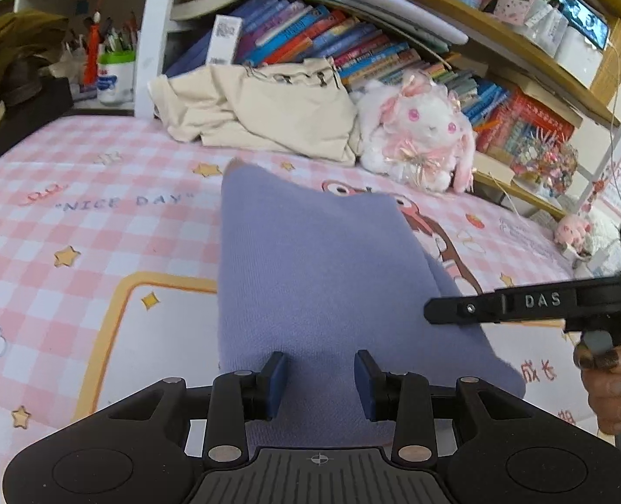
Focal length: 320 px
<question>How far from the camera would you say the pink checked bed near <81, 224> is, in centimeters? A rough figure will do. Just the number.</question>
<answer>25</answer>
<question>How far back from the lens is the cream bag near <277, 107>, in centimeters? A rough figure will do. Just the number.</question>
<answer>46</answer>
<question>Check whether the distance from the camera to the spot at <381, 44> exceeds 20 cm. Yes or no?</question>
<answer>yes</answer>
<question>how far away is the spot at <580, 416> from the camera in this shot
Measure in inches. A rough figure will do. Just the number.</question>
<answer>9</answer>
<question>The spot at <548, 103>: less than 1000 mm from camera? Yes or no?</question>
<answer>yes</answer>
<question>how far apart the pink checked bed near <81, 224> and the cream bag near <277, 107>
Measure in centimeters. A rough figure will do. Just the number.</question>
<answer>33</answer>
